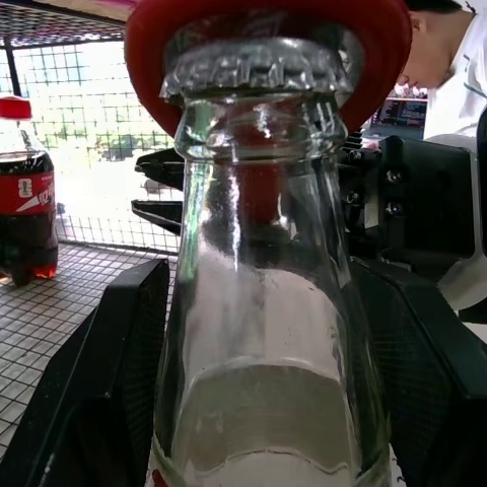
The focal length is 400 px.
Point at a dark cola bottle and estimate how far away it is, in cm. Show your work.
Pixel: (14, 167)
Edge pixels: (8, 96), (25, 283)
Size in pixels = √((25 - 8)² + (283 - 96)²) = 188 px
Real size ≈ 16.4 cm
Depth = focal length · real size / size in pixels = 400 · 16.4 / 188 = 34.9 cm
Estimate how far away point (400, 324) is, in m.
0.070
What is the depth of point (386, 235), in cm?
12.6
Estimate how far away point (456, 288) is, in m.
0.132
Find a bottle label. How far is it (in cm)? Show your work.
Pixel: (25, 193)
Edge pixels: (16, 176), (17, 215)
Size in pixels = √((17 - 16)² + (215 - 176)²) = 39 px
Real size ≈ 3.3 cm
Depth = focal length · real size / size in pixels = 400 · 3.3 / 39 = 33.8 cm
